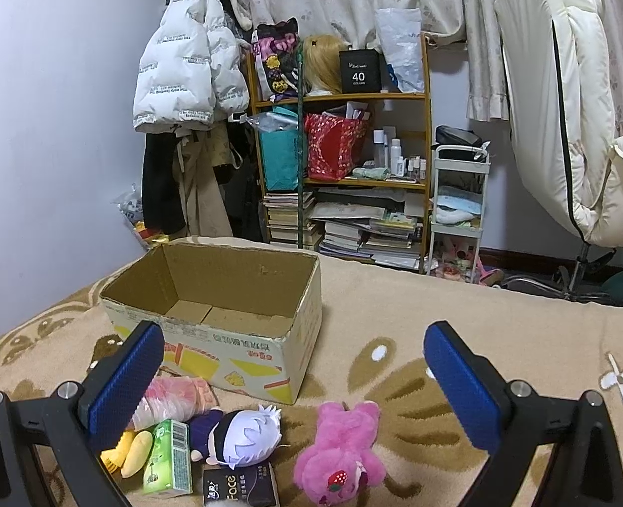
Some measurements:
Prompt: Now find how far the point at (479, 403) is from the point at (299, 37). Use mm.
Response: approximately 1324 mm

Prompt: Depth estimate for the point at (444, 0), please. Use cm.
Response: approximately 79.3 cm

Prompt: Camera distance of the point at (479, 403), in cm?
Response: approximately 6.7 cm

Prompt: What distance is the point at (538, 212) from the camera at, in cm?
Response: approximately 108.3 cm

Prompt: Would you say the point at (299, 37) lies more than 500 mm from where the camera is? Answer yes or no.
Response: yes

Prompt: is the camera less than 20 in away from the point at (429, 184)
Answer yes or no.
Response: no

